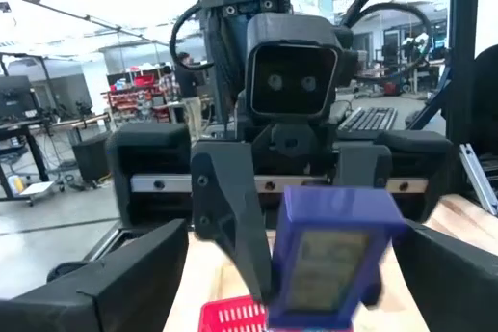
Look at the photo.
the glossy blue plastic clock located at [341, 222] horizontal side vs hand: Right
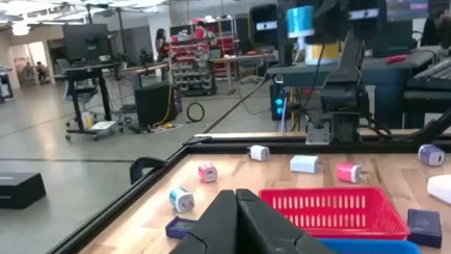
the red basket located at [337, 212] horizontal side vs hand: Right
